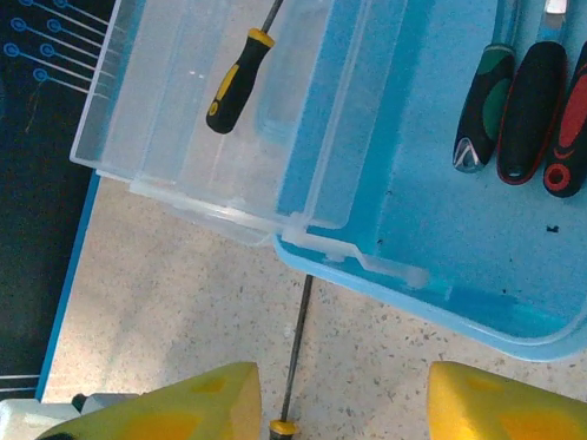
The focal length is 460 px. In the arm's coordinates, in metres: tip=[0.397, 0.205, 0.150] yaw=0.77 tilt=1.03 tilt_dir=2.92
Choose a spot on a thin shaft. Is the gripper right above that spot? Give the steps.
Thin shaft: at (297, 340)
Going straight down, the gripper lands at: (567, 381)
Offset right in the image ~ -0.164 m
Offset up in the image ~ 0.026 m
Image right, in the arm's axes = (cos(yaw), sin(yaw)) = (cos(0.77), sin(0.77)) = (0.718, 0.696)
Image up, in the arm's axes = (-sin(yaw), cos(yaw)) = (-0.696, 0.718)
Move = offset right * image right + offset up * image up = -0.164 * (0.718, 0.696) + 0.026 * (-0.696, 0.718) = (-0.136, -0.095) m
Target = tip + move = (0.397, 0.205) + (-0.136, -0.095) = (0.261, 0.110) m
Length of the move = sqrt((-0.136)**2 + (-0.095)**2) = 0.166 m
Lined up (within 0.02 m)? 0.166 >= 0.02, so no
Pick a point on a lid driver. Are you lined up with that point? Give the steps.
Lid driver: at (241, 92)
Going straight down, the gripper lands at: (567, 381)
Offset right in the image ~ -0.122 m
Offset up in the image ~ 0.153 m
Image right, in the arm's axes = (cos(yaw), sin(yaw)) = (cos(0.77), sin(0.77)) = (0.718, 0.696)
Image up, in the arm's axes = (-sin(yaw), cos(yaw)) = (-0.696, 0.718)
Move = offset right * image right + offset up * image up = -0.122 * (0.718, 0.696) + 0.153 * (-0.696, 0.718) = (-0.194, 0.025) m
Target = tip + move = (0.397, 0.205) + (-0.194, 0.025) = (0.203, 0.230) m
Length of the move = sqrt((-0.194)**2 + 0.025**2) = 0.196 m
Lined up (within 0.02 m)? 0.196 >= 0.02, so no
